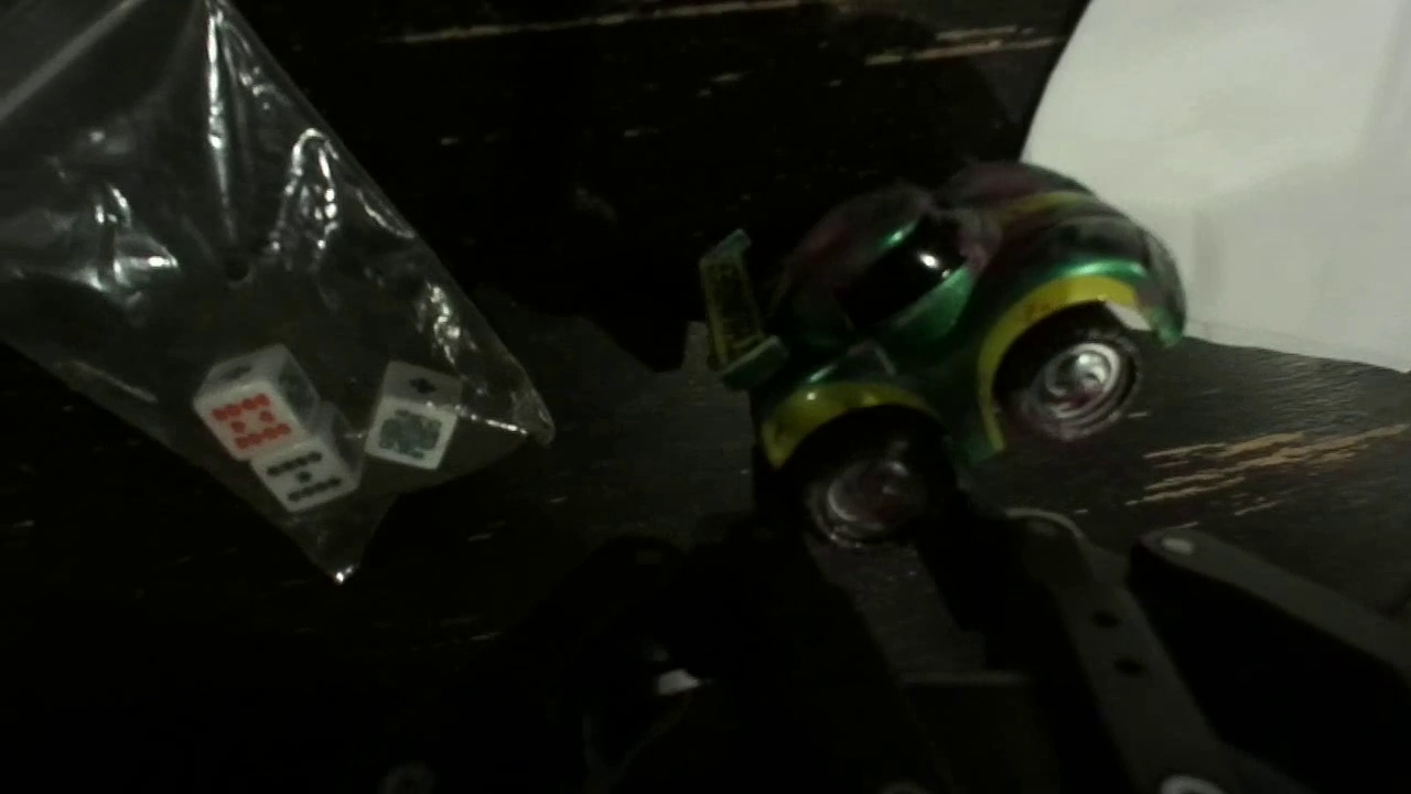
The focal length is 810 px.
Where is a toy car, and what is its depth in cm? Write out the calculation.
Pixel: (948, 336)
Edges: (904, 183), (985, 459)
Apparent span = √((985 − 904)² + (459 − 183)²) = 288 px
True span ≈ 5.1 cm
Depth = focal length × true span ÷ apparent span = 810 × 5.1 ÷ 288 = 14.3 cm
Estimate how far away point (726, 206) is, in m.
0.174
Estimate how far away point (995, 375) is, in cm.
13.5
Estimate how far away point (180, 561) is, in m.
0.195
